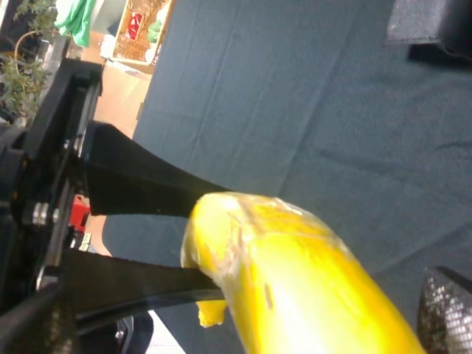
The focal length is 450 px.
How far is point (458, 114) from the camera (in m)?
0.300
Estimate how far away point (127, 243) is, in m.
0.629
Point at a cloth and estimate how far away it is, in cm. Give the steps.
Pixel: (74, 12)
Opposite edges: (56, 21), (90, 23)
Size in pixels = √((90 − 56)² + (23 − 21)²) = 34 px
Real size ≈ 11.6 cm
Depth = focal length × real size ÷ size in pixels = 450 × 11.6 ÷ 34 = 153.5 cm
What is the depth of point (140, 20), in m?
1.404
